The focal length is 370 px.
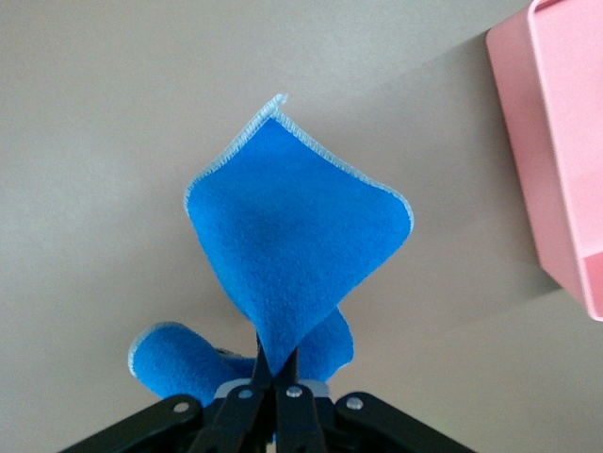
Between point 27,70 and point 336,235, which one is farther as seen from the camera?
point 27,70

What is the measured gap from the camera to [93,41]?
39.5 centimetres

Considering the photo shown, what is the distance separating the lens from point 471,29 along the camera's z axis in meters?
0.382

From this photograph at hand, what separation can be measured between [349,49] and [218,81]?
0.148 m

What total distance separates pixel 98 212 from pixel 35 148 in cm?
10.2

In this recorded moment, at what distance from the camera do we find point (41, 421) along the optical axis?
1.889ft

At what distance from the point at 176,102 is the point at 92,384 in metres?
0.441

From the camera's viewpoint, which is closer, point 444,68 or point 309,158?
point 309,158

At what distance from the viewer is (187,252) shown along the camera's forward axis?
0.473 metres

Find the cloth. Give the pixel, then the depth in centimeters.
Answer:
(293, 236), 17.4 centimeters

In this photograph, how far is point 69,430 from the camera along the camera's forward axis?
58.0cm

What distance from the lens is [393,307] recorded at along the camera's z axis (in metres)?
0.492

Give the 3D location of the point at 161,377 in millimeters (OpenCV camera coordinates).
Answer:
(-67, 70, 170)

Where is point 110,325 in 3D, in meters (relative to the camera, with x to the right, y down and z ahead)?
(-0.274, 0.138, 0.513)

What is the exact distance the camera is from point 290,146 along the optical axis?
10.30 inches

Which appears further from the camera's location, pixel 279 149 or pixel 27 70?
pixel 27 70

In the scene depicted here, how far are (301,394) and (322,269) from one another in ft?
0.191

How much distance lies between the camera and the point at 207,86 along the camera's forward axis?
407mm
